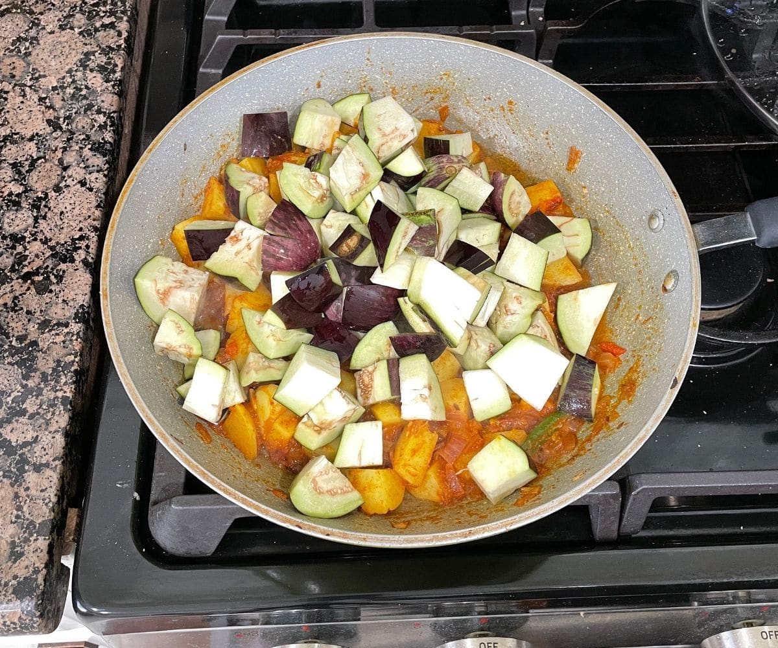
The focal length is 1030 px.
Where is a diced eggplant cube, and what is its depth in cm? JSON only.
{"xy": [529, 368], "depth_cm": 55.5}
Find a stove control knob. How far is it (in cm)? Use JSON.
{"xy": [485, 641], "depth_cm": 52.8}
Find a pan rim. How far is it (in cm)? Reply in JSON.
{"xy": [389, 536], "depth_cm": 47.8}
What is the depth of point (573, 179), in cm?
63.1
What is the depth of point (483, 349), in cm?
57.4
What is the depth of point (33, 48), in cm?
63.8
